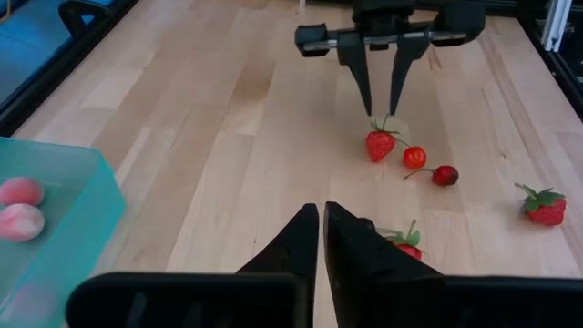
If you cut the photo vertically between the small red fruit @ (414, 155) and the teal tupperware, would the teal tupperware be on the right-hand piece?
No.

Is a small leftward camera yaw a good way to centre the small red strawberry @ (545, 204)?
No.

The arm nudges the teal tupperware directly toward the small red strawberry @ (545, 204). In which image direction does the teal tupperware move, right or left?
Right.

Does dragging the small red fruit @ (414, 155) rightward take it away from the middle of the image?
Yes.

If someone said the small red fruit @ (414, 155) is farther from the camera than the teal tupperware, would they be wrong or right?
Right.

